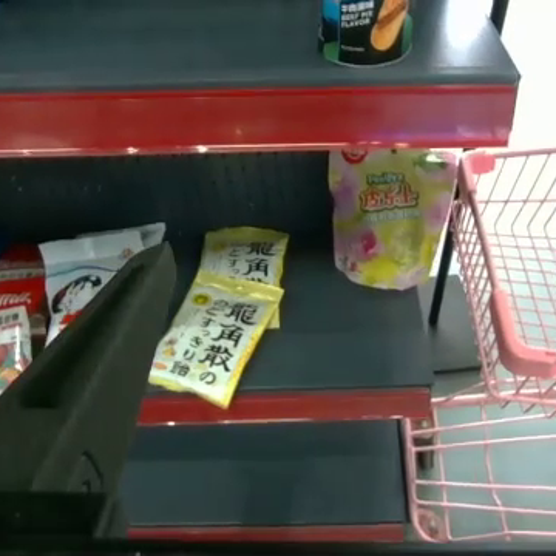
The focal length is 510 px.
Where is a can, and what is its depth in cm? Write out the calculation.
Location: (365, 31)
Opposite edges: (320, 33), (411, 33)
Apparent size = 411 - 320 = 91 px
True size ≈ 6.0 cm
Depth = focal length · true size / apparent size = 510 · 6.0 / 91 = 33.6 cm
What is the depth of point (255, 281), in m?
0.735
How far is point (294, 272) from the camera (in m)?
0.771
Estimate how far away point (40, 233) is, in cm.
82.4
